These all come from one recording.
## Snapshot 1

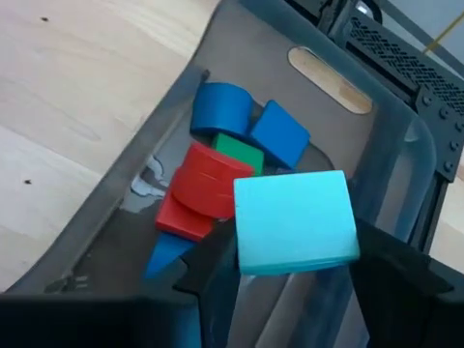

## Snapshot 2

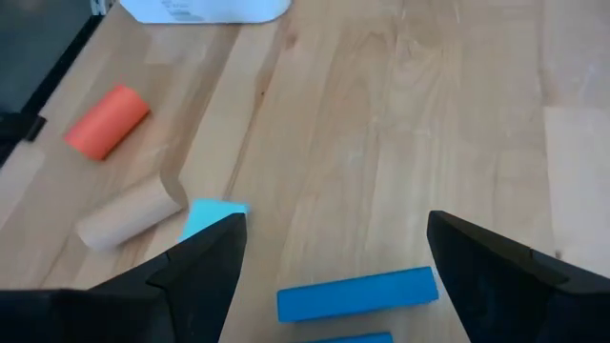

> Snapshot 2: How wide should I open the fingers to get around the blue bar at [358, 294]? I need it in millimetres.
~17 mm
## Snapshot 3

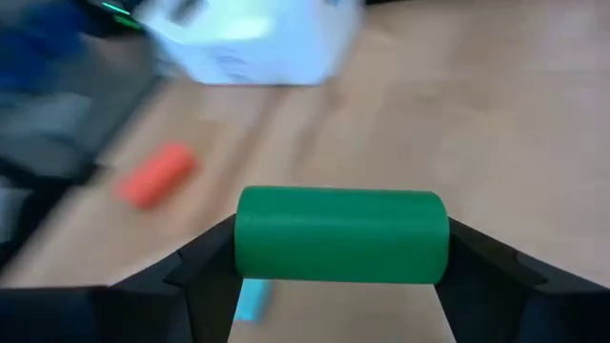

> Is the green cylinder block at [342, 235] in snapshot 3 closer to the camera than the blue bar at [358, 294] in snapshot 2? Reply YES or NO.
YES
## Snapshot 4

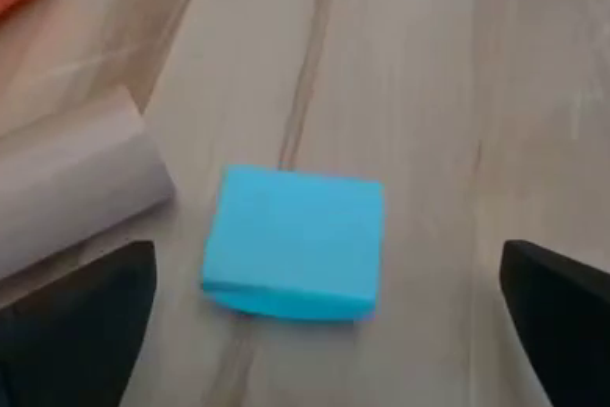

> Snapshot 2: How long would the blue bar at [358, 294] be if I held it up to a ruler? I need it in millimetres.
~76 mm
